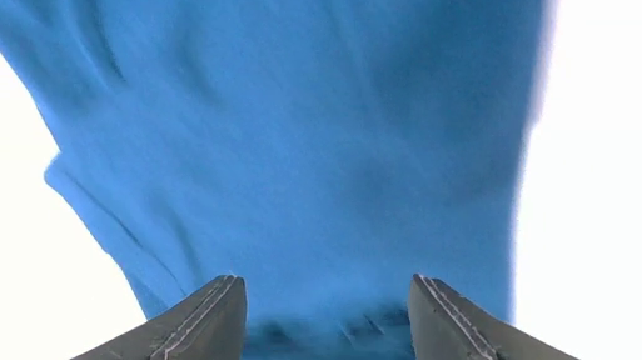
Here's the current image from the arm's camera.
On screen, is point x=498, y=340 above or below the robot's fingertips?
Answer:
Below
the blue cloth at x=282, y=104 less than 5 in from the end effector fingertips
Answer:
Yes
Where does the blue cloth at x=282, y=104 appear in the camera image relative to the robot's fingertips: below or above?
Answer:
Above
